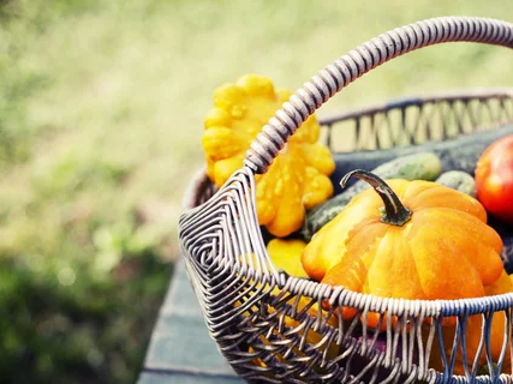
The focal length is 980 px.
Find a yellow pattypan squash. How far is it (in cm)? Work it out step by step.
Position in the image: (287, 167)
Opposite edges: (220, 87), (306, 209)
Size in pixels = √((306 − 220)² + (209 − 87)²) = 149 px
Physical size ≈ 13.4 cm
Distance = focal length × physical size / size in pixels = 980 × 13.4 / 149 = 88.1 cm
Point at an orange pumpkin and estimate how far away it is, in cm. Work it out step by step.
Position in the image: (405, 243)
Opposite edges: (306, 245), (501, 243)
Size in pixels = √((501 − 306)² + (245 − 243)²) = 195 px
Physical size ≈ 15.0 cm
Distance = focal length × physical size / size in pixels = 980 × 15.0 / 195 = 75.4 cm
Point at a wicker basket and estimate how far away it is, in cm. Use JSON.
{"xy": [406, 366], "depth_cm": 70.9}
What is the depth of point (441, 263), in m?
0.745
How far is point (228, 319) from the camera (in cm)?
72.6
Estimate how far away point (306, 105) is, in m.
0.738
